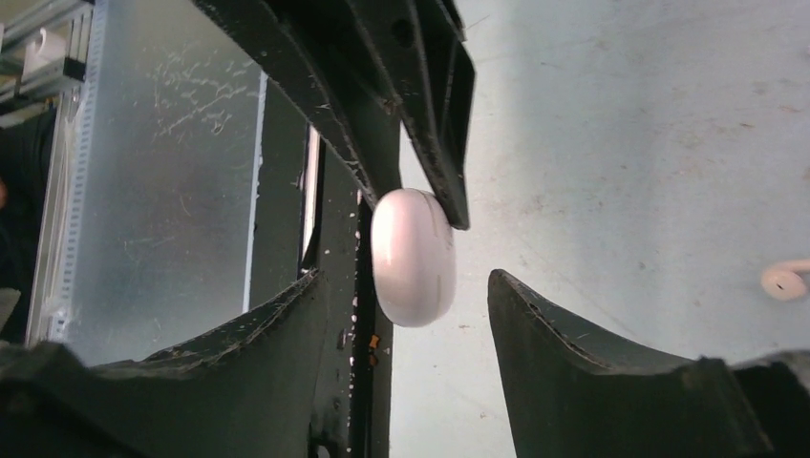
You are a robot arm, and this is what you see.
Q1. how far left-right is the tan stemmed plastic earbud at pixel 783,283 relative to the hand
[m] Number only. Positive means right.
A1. 0.185

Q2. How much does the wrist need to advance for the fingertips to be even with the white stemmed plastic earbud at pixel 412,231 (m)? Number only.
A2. 0.012

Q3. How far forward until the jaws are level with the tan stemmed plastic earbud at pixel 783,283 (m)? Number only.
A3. 0.025

